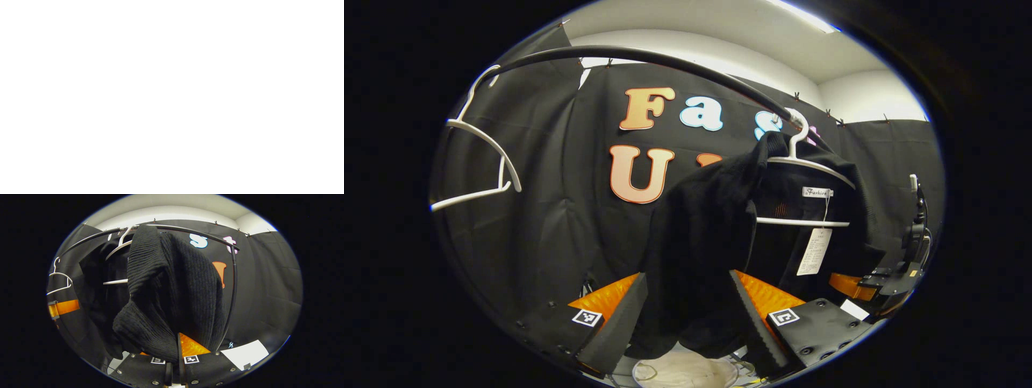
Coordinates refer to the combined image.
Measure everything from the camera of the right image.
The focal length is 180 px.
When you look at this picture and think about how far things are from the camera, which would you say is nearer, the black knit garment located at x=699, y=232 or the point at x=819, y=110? the black knit garment located at x=699, y=232
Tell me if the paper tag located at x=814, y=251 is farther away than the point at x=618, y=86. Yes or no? no
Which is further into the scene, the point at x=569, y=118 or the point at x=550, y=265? the point at x=569, y=118
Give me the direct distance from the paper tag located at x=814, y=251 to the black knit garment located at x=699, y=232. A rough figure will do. approximately 185 mm
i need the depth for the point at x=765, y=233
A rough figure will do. approximately 218 mm
